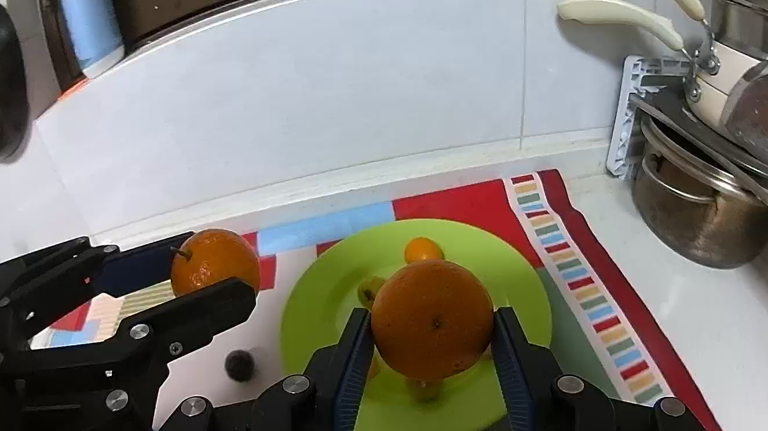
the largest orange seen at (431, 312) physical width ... 38 mm
